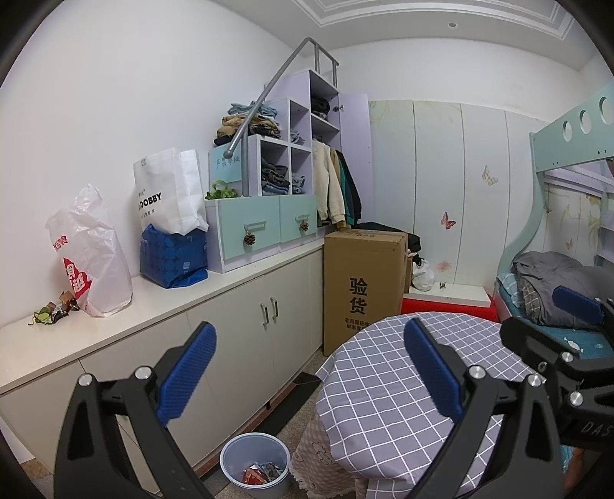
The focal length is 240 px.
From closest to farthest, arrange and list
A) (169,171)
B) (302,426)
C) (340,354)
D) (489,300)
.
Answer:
(340,354) < (169,171) < (302,426) < (489,300)

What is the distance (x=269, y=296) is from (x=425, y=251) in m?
1.326

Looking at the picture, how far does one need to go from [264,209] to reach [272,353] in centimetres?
67.7

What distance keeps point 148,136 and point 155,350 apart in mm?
918

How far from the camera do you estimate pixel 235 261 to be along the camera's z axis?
3.112ft

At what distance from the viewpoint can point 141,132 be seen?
761 millimetres

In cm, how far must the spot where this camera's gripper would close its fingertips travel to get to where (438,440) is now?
35.0

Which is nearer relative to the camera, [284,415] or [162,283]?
[162,283]

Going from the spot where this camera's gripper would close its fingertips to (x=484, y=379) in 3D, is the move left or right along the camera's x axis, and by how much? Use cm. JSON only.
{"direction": "right", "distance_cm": 6.1}

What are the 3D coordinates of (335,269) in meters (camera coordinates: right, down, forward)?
(0.150, 0.073, 1.344)

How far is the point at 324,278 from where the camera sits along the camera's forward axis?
1446 millimetres

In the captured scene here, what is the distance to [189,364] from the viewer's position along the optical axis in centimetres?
8.2

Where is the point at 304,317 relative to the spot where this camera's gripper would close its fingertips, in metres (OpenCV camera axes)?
(-0.024, 0.304, 1.159)

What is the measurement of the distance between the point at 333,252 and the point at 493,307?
49.00 inches

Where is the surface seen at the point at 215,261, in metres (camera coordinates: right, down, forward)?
(-0.379, 0.019, 0.909)

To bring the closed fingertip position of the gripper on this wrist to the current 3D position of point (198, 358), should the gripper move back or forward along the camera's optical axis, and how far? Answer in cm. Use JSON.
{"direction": "back", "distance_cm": 4.1}

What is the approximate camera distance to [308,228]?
1.390 m

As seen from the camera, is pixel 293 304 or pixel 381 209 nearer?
pixel 293 304

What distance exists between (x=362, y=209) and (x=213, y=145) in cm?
120.1

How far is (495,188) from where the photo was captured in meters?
1.322

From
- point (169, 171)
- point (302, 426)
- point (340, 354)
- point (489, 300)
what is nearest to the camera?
point (340, 354)

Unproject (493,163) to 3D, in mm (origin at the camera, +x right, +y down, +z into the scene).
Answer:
(1403, -710, 1278)

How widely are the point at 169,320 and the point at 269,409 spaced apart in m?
0.811

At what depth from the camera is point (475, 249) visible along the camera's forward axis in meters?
1.511

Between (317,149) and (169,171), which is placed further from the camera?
(317,149)

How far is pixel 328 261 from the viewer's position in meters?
1.354

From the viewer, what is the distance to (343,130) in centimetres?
171.6
